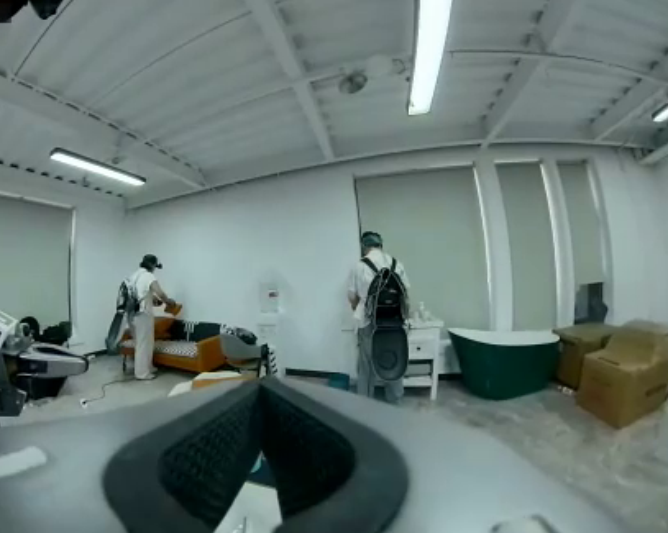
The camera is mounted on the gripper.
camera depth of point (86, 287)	2.78 m.
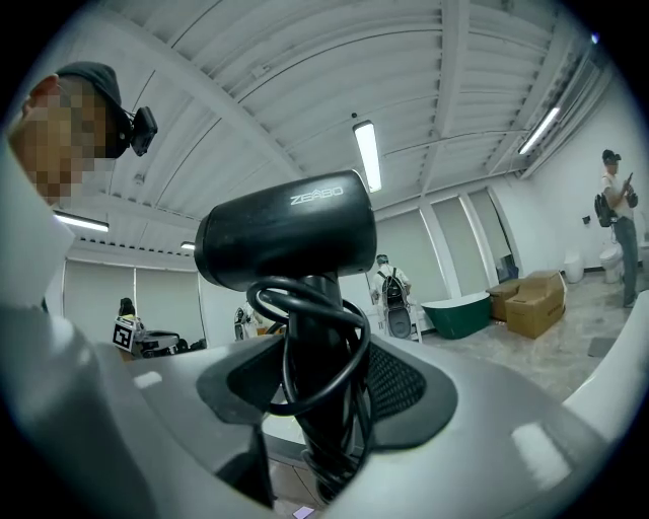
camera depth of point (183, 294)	3.44 m.
